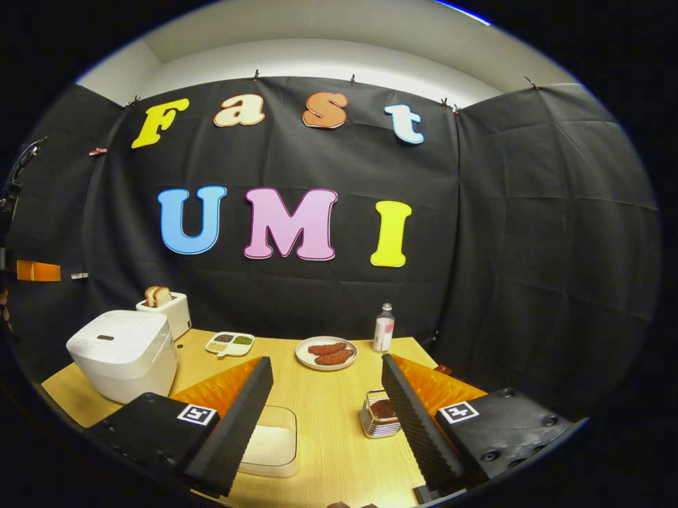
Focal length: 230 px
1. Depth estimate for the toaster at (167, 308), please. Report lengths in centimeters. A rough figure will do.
It's 56 cm away.
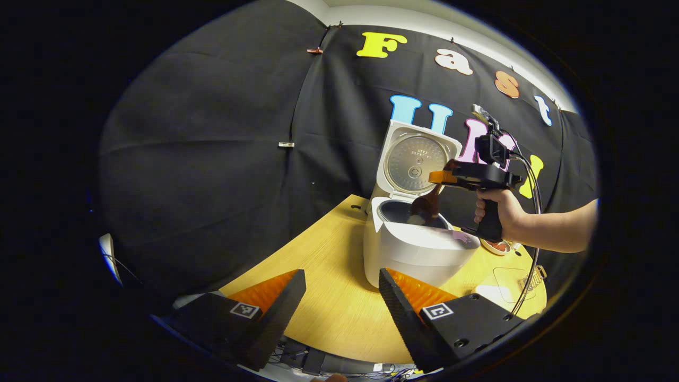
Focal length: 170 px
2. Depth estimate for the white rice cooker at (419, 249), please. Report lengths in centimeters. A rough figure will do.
It's 26 cm away.
